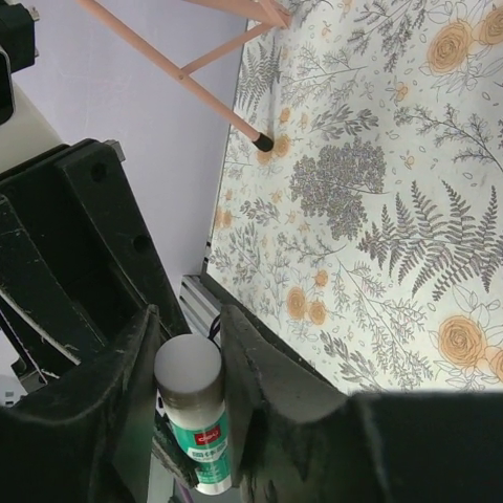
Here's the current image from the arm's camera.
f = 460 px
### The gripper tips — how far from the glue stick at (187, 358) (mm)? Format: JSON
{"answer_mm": 32}

